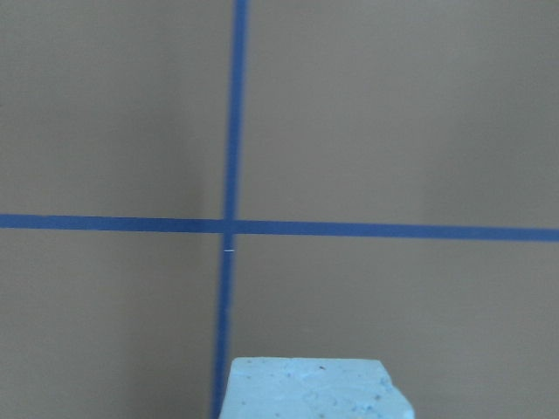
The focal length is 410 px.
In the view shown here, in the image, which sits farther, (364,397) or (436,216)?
(436,216)

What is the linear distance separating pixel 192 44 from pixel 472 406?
0.366 m

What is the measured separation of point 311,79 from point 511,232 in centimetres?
20.2

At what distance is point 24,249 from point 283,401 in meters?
0.261

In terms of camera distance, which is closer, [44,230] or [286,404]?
[286,404]

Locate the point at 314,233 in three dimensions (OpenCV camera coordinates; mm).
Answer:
(27, 18, 319)

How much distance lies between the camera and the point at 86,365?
0.314m

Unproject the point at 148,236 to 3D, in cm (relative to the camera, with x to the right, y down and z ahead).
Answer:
(-10.1, 1.9, 31.1)

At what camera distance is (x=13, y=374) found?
1.018 ft

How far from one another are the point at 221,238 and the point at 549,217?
0.265 meters

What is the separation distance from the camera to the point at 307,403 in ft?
0.435

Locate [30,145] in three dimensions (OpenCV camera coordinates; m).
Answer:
(-0.186, -0.049, 0.302)

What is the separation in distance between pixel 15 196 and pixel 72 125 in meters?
0.069

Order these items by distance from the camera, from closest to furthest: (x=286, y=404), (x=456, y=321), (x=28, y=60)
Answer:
(x=286, y=404) < (x=28, y=60) < (x=456, y=321)

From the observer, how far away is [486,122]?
1.051ft

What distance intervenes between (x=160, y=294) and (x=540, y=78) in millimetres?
344

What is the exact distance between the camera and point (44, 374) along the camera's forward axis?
312 mm

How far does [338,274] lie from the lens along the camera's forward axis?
0.321 metres

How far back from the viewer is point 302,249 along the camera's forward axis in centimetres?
31.8

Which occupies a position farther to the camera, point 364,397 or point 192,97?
point 192,97

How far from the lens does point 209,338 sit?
31.8 cm

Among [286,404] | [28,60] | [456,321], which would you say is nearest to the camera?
[286,404]

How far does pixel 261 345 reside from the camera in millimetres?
321
